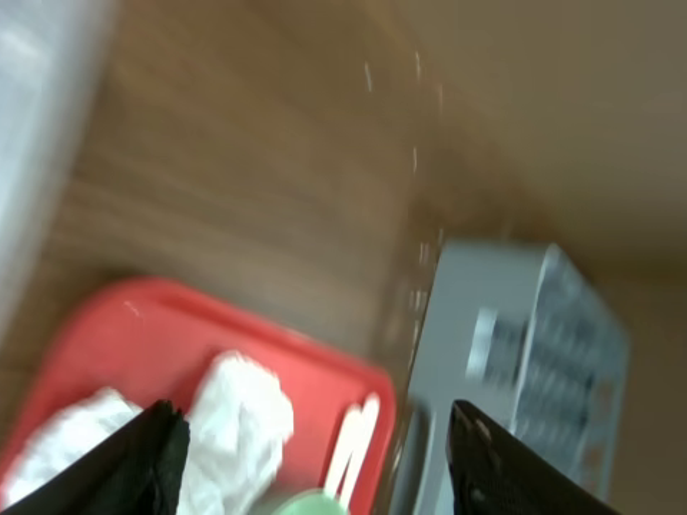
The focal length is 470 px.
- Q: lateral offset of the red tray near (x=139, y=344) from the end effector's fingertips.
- left by 0.094 metres
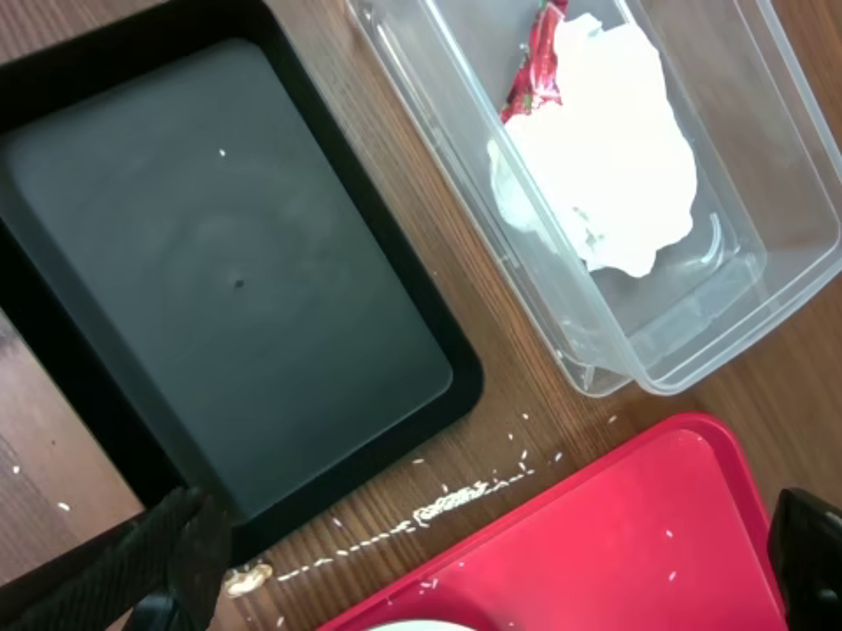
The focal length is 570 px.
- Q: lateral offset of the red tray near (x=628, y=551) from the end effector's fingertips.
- right by 0.093 metres
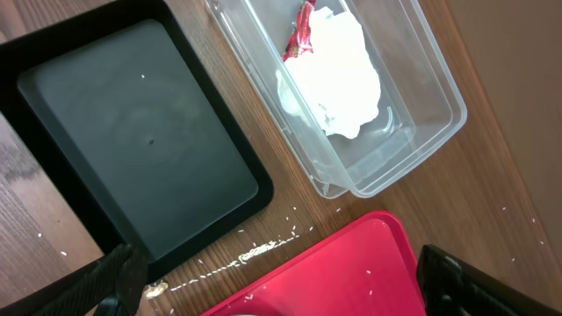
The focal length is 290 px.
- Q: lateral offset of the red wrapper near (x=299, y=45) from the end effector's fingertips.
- right by 0.024 metres
